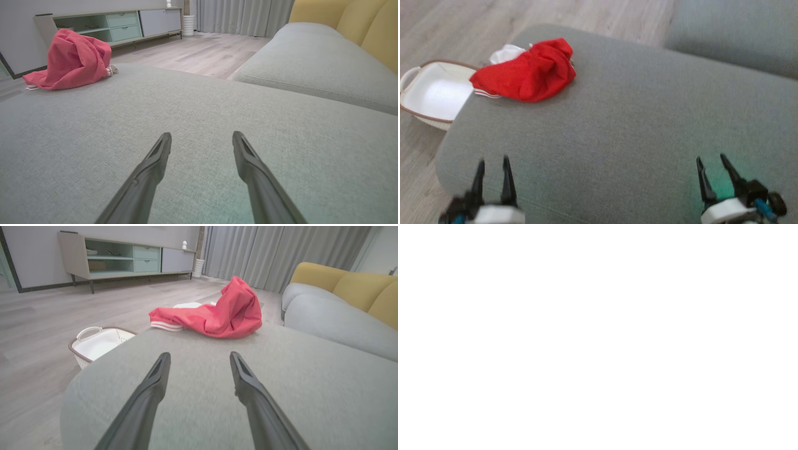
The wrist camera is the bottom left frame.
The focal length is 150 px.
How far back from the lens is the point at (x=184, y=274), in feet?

10.3 feet

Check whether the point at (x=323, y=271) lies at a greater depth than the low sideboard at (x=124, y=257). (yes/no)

yes

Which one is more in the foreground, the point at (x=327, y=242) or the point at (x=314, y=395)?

the point at (x=314, y=395)

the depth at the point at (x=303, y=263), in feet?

7.7 feet

